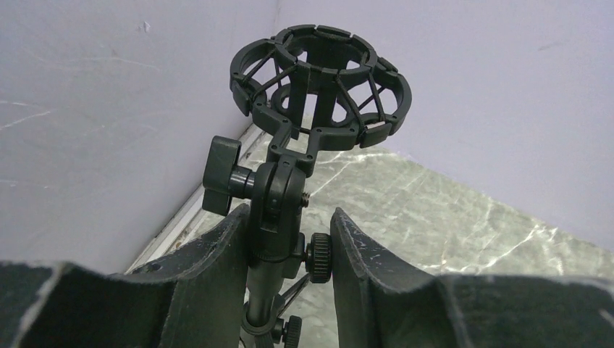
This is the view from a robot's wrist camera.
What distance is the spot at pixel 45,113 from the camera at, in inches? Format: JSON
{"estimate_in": 6.9}

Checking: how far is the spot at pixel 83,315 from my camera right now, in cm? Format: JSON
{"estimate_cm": 3.5}

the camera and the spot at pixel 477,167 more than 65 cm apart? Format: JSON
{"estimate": false}

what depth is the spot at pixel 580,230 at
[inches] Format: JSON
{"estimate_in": 18.2}

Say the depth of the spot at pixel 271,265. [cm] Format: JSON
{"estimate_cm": 12.4}

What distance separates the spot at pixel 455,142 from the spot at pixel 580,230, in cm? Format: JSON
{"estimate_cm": 23.4}

